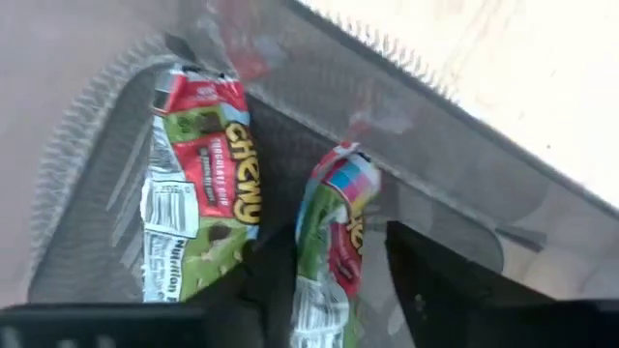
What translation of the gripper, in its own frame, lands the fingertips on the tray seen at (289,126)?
left 0.7 inches, up 1.3 inches, forward 0.8 inches
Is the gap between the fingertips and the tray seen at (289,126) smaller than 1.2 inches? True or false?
false
